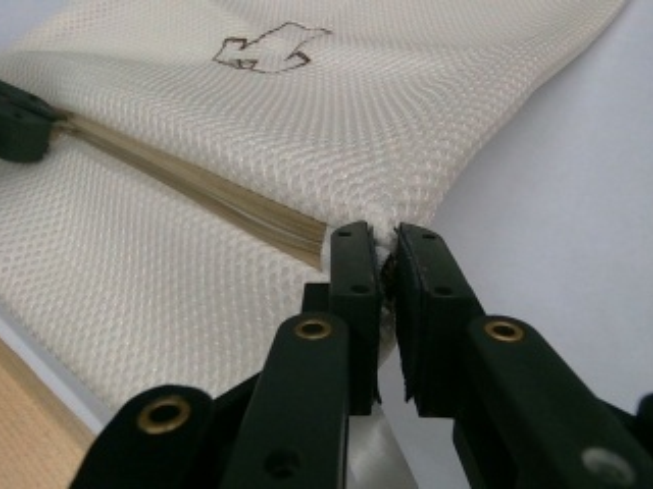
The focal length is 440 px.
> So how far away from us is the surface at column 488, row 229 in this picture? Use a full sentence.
The surface at column 488, row 229 appears at a camera distance of 17.6 cm.
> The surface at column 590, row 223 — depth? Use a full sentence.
The surface at column 590, row 223 sits 17.4 cm from the camera.
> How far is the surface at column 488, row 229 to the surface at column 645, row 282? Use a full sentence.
Taking depth into account, the surface at column 488, row 229 and the surface at column 645, row 282 are 5.9 cm apart.
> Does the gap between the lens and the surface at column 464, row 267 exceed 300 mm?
nope
